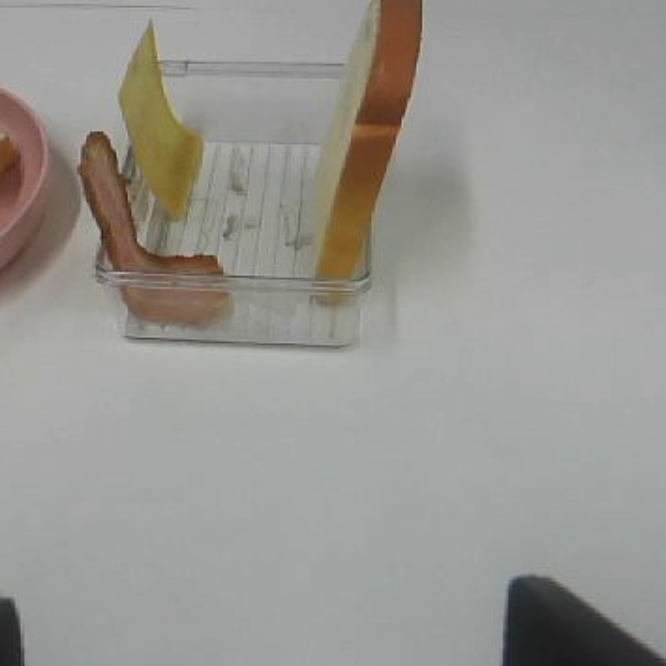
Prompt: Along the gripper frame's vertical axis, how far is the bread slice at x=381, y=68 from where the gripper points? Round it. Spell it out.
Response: Up by six centimetres.

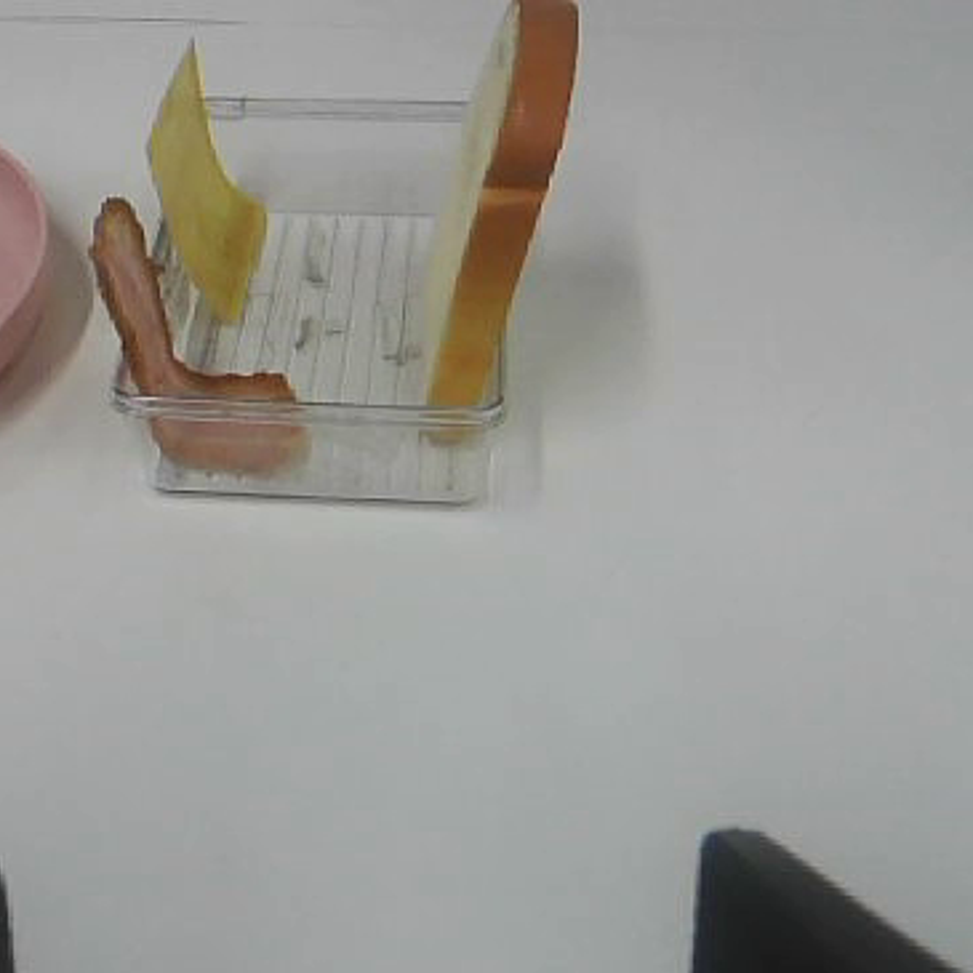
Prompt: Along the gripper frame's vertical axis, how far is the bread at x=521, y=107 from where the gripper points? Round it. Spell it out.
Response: Up by six centimetres.

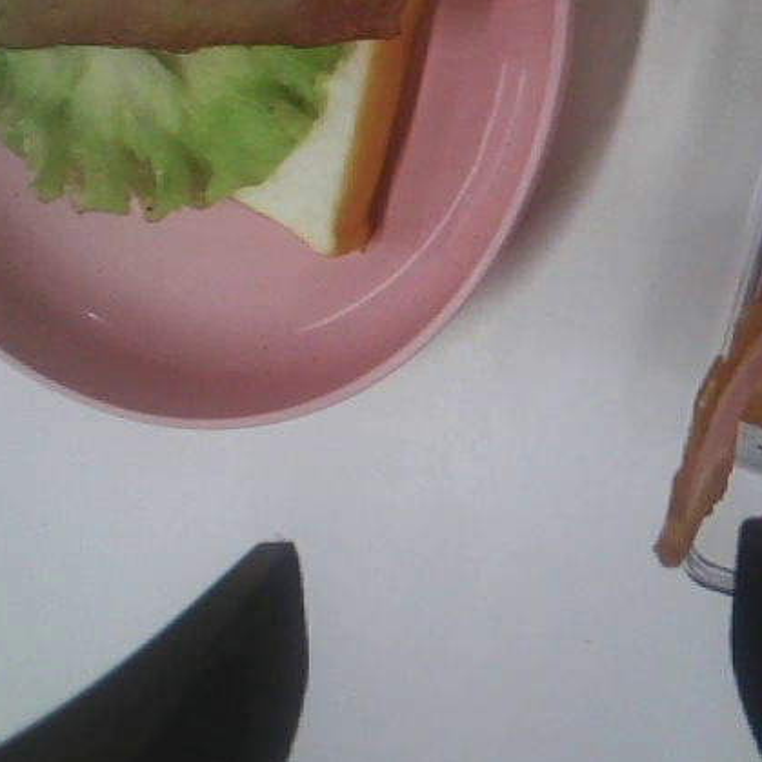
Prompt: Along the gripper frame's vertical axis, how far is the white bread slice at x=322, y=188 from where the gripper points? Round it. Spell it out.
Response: Up by three centimetres.

